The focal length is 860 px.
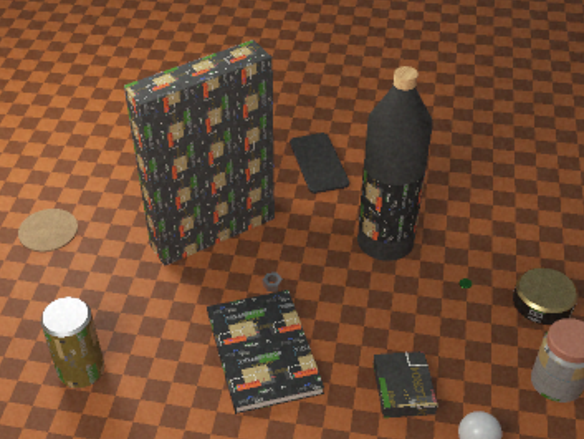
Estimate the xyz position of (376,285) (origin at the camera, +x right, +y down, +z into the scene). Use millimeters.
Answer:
(125, 99, 1292)

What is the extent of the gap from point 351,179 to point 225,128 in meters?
0.321

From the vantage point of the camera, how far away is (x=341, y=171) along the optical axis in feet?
4.801

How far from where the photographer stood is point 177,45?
1750mm

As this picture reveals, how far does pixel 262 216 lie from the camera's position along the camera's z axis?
137.1 cm

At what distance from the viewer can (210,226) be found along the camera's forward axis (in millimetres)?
1319

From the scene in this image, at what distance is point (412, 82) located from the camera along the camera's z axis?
44.76 inches

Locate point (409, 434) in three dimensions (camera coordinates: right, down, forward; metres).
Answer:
(0.151, 0.277, 1.110)

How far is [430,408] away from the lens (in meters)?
1.120

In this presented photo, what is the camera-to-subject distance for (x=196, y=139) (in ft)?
3.915

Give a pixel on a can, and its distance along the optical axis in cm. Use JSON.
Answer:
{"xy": [73, 342], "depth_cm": 108.2}

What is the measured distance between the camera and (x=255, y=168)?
1.294 metres

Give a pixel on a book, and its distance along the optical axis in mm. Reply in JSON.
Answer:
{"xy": [263, 352], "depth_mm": 1185}

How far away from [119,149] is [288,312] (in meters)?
0.485
